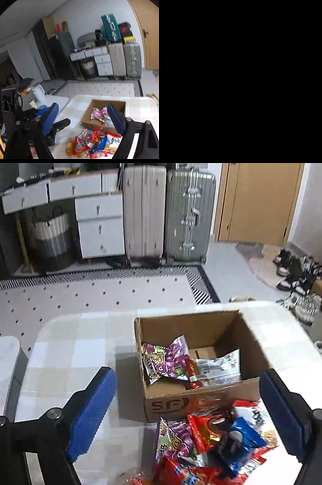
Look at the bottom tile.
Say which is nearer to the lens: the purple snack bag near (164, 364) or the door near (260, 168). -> the purple snack bag
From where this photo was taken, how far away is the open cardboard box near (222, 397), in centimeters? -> 31.0 centimeters
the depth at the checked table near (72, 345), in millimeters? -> 472 millimeters
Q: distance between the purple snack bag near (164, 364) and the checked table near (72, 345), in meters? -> 0.222 meters
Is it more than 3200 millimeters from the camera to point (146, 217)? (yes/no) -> no
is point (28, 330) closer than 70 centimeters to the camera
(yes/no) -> no
